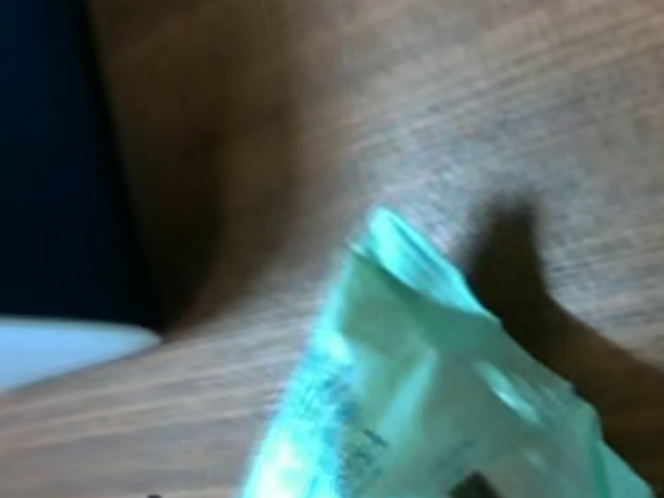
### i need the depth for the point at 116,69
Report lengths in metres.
0.177 metres

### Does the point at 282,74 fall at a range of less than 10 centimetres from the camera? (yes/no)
no

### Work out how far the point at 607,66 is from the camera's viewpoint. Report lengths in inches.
4.2 inches

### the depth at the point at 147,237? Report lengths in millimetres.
175 millimetres

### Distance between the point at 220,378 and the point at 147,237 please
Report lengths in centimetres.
3.3 centimetres

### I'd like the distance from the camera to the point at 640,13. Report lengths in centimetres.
10.4 centimetres

